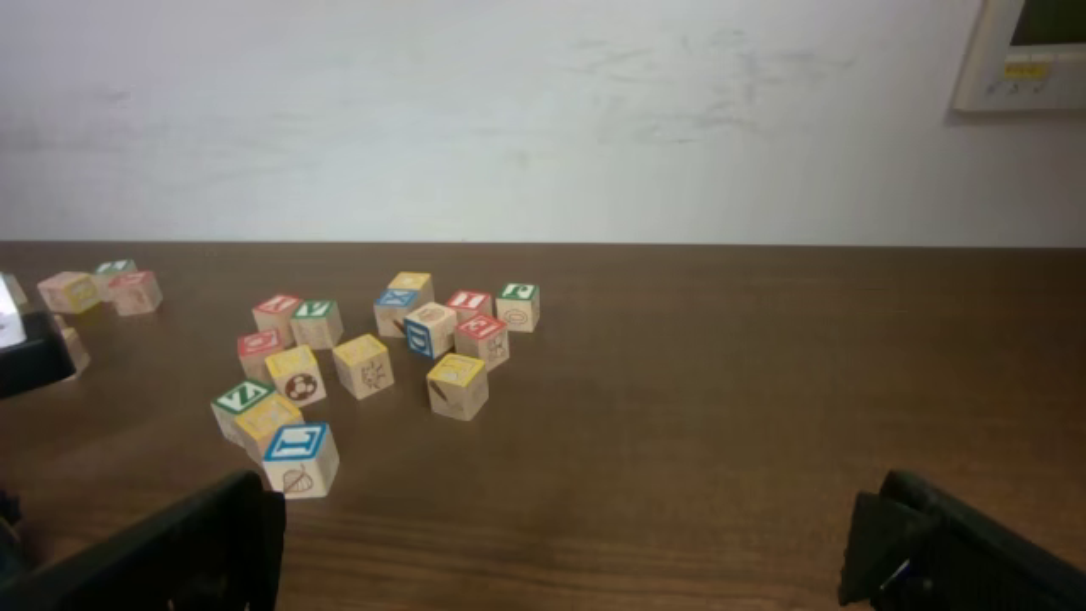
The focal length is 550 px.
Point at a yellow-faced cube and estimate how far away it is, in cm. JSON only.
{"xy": [363, 364], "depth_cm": 38.6}
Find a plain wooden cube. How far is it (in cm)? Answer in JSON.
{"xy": [459, 387], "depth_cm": 35.8}
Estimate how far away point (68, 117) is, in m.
0.618
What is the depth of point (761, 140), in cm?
55.6
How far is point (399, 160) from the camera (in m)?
0.604
